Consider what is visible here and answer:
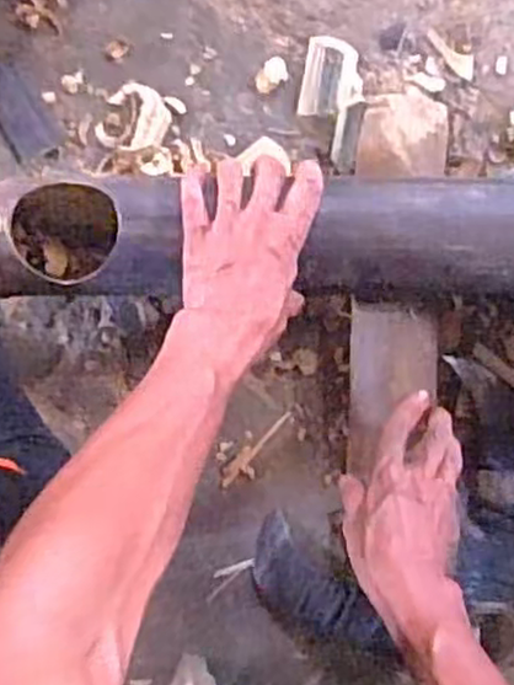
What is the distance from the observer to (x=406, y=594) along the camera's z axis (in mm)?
526

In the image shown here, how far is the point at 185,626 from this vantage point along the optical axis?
2.213ft

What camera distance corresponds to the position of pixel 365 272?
59.8 cm

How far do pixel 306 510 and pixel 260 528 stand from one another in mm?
40

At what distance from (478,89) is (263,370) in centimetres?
28.4

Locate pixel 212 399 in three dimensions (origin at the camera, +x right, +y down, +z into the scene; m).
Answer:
(-0.024, 0.032, 0.478)

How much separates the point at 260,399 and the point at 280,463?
5.4 centimetres

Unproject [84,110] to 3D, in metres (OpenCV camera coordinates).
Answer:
(-0.129, -0.174, 0.679)

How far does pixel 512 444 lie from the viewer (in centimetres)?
68.4

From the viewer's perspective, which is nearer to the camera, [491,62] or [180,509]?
[180,509]

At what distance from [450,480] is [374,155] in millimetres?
251

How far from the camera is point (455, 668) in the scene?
478 mm

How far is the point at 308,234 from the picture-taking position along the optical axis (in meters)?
0.586

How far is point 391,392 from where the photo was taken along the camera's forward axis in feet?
2.104

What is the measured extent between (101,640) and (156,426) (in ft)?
0.396

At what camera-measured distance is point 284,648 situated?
26.50 inches

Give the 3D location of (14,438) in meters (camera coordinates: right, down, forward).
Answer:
(-0.166, 0.066, 0.601)

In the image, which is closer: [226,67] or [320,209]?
[320,209]

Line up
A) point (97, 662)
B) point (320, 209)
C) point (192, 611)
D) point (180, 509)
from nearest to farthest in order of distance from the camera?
point (97, 662) < point (180, 509) < point (320, 209) < point (192, 611)

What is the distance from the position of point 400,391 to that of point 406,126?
0.198 m

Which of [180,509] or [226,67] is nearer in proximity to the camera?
[180,509]

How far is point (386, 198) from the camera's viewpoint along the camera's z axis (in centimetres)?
59.4

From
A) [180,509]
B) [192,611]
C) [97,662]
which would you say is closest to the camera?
[97,662]
